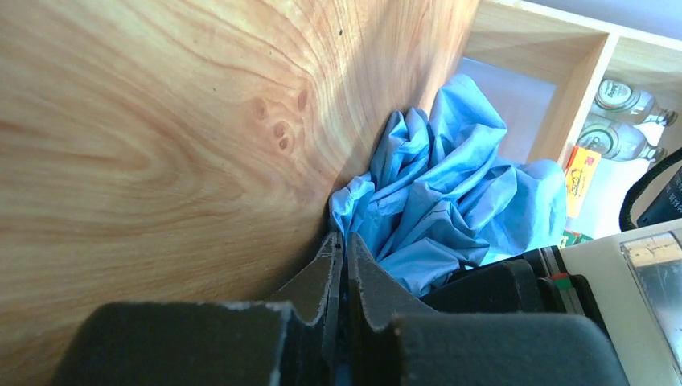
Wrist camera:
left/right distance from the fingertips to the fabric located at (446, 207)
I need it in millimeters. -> 47 millimeters to the right.
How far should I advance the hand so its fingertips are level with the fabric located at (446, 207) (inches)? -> About 0.7 inches.
